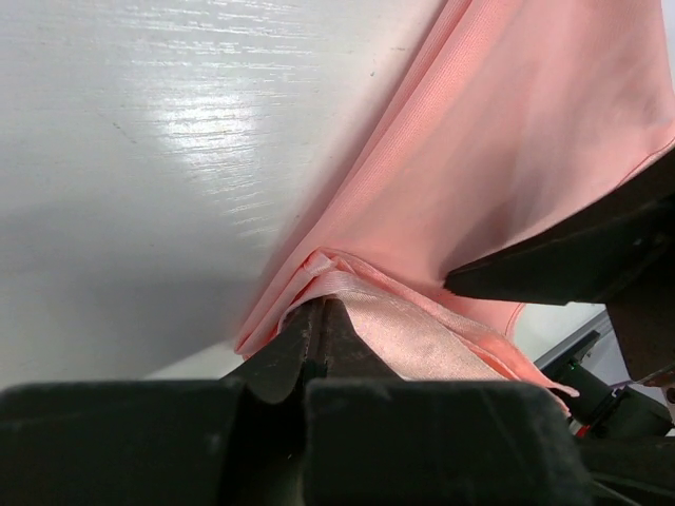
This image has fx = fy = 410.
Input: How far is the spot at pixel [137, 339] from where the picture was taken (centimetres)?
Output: Approximately 11.6cm
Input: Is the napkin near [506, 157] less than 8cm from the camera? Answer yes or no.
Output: No
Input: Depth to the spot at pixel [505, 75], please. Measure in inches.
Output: Approximately 5.9in
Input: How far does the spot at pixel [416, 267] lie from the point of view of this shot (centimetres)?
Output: Approximately 18.0cm
